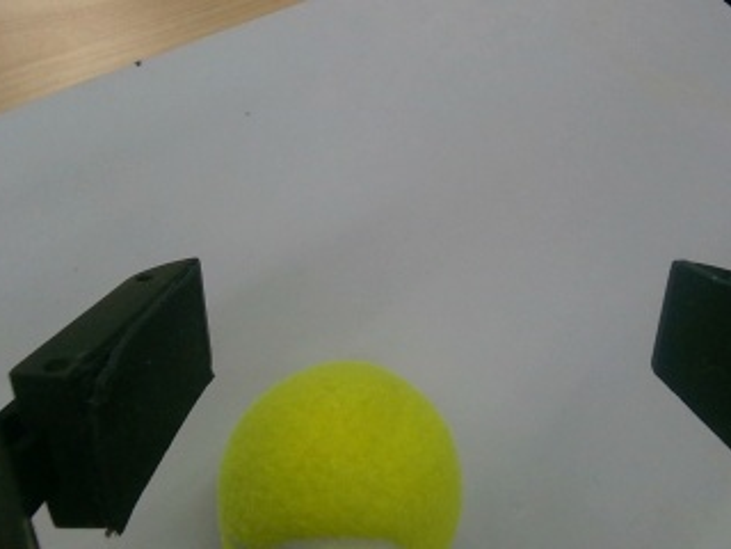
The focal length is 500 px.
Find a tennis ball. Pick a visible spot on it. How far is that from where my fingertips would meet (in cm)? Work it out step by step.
Where the fingertips would meet: pixel (424, 303), depth ≈ 11.2 cm
Tennis ball: pixel (341, 474), depth ≈ 11.0 cm
Ahead = object depth - fingertip depth = 11.0 - 11.2 = -0.2 cm
Right of the fingertips ≈ -1.9 cm
Down from the fingertips ≈ 3.8 cm
Distance = sqrt(ahead^2 + right^2 + down^2) = sqrt((-0.2)^2 + (-1.9)^2 + 3.8^2) = 4.3 cm
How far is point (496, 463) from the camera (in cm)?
18.4
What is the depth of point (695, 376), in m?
0.09
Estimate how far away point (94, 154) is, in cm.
20.5
